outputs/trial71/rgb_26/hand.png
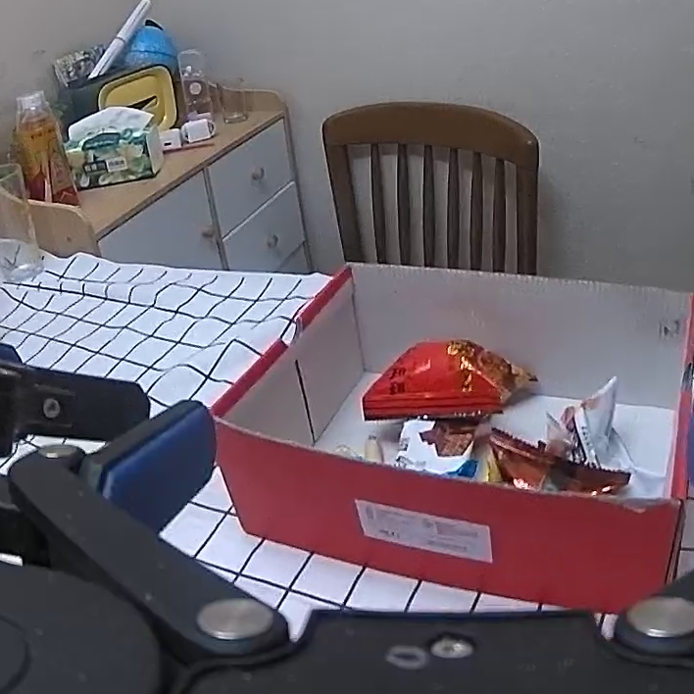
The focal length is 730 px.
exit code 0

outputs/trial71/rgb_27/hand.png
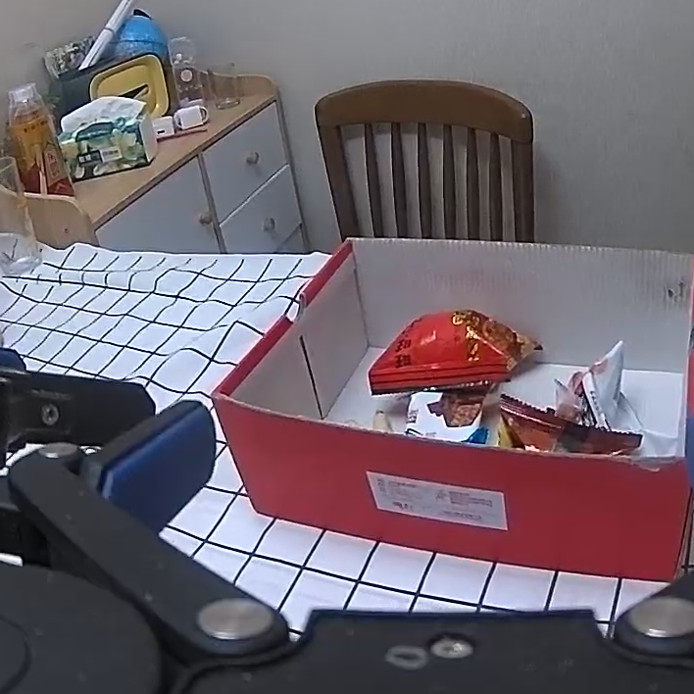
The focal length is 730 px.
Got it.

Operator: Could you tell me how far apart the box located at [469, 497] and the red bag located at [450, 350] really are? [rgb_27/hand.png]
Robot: 14.6 cm.
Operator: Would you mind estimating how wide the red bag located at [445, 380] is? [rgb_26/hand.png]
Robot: 5.6 cm.
